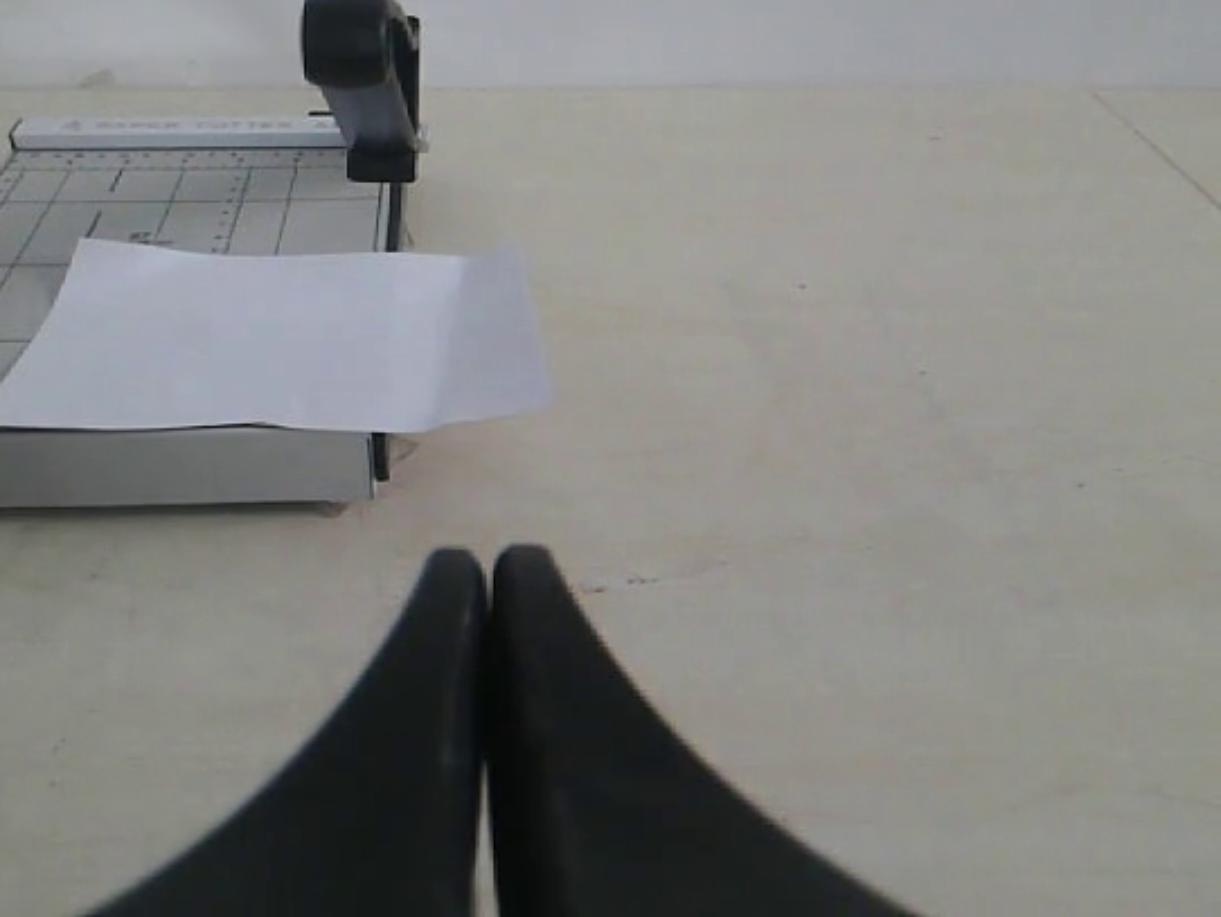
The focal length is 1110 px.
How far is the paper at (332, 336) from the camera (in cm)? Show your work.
Physical size ≈ 18.0 cm
Opposite edges: (37, 334), (540, 338)
Apparent size = √((540 - 37)² + (338 - 334)²) = 503 px
Depth = focal length × physical size / apparent size = 1110 × 18.0 / 503 = 39.7 cm
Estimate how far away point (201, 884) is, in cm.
6.1
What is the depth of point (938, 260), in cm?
51.3
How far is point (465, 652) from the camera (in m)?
0.093
